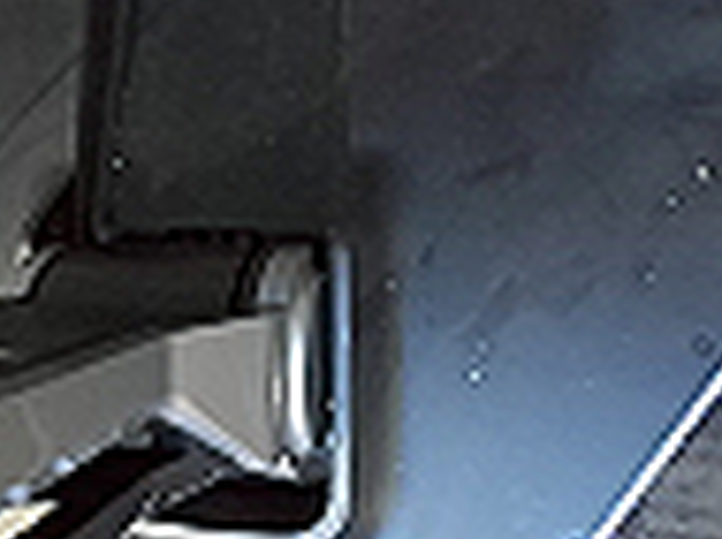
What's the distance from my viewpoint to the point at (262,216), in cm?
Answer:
44.8
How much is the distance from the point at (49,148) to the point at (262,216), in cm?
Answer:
16.7
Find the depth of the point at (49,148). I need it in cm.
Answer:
45.0
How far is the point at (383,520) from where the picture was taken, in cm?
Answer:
40.2
